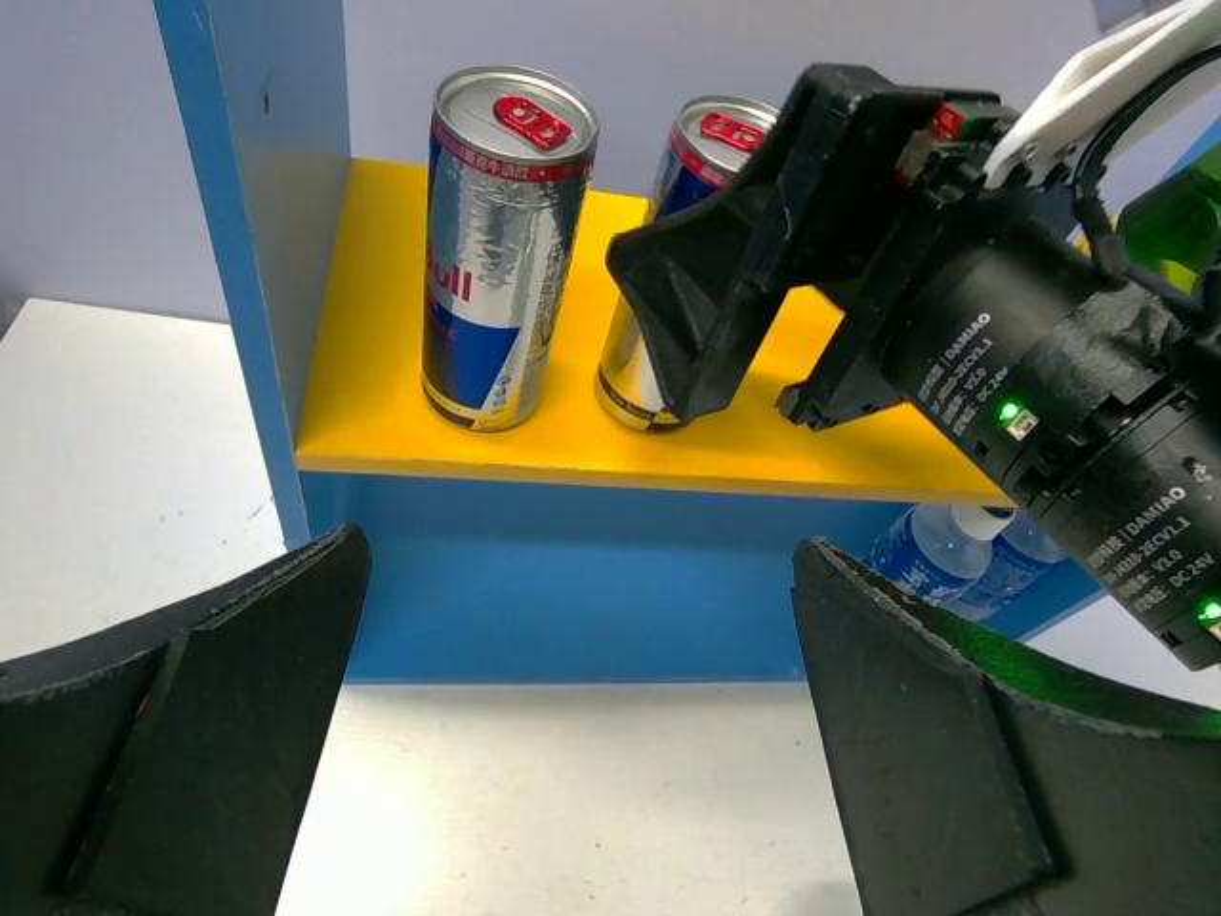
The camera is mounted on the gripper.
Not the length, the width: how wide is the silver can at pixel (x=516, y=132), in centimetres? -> Somewhere near 4.8cm.
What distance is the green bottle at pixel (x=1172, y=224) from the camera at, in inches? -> I'd say 11.6in.
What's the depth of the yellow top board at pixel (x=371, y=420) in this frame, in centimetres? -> Around 31.2cm.
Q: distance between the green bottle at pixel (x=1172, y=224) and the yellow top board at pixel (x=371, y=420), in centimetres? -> About 33.3cm.
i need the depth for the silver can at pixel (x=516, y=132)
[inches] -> The camera is 8.9in from the silver can at pixel (x=516, y=132).
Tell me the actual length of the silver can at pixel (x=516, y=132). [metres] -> It's 0.136m long.
